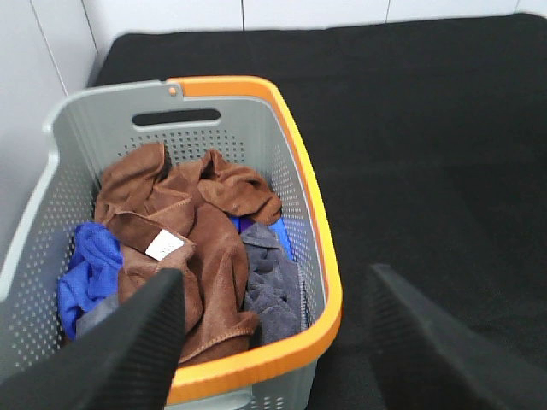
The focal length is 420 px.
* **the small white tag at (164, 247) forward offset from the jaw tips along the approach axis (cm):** 27
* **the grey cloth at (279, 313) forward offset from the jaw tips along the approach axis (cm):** 22
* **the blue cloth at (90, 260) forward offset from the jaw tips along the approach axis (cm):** 30
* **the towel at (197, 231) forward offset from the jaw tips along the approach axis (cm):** 33
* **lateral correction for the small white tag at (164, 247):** left
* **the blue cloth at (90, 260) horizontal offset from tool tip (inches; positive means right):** -7
